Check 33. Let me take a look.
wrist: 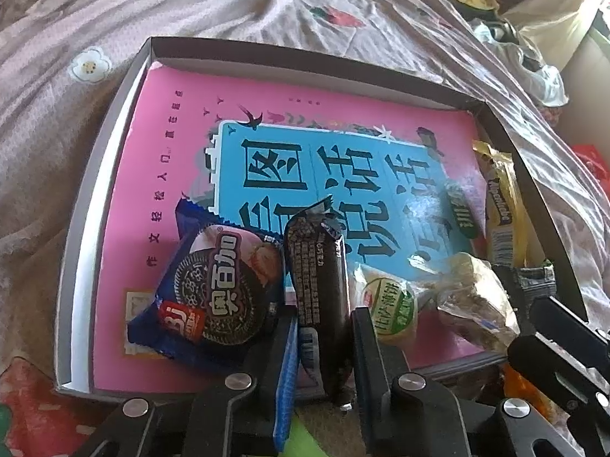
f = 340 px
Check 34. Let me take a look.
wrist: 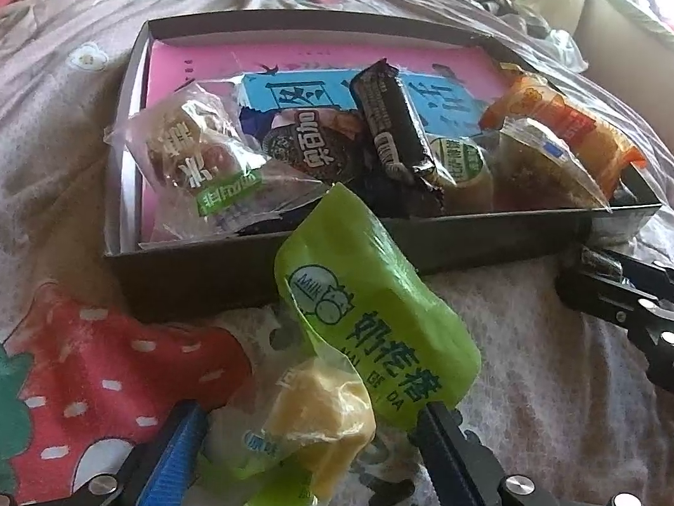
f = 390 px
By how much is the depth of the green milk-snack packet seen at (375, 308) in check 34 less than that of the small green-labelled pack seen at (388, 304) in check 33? 3.4 cm
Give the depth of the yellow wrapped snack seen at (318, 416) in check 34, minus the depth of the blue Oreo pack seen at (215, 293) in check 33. -3.1 cm
